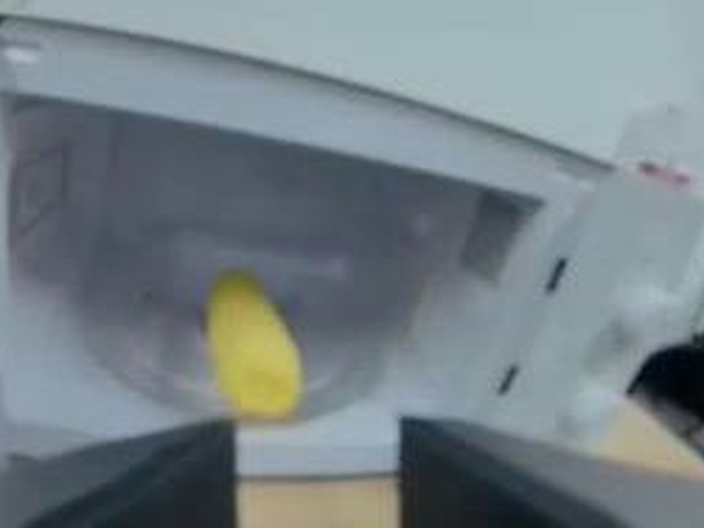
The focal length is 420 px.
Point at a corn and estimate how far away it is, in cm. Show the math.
Location: (251, 346)
Opposite edges: (207, 355), (293, 339)
Size in pixels = √((293 − 207)² + (355 − 339)²) = 87 px
Real size ≈ 5.0 cm
Distance from the camera = focal length × real size ÷ size in pixels = 420 × 5.0 ÷ 87 = 24.1 cm
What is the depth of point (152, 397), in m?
0.24
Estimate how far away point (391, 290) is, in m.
0.38
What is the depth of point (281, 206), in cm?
46.8
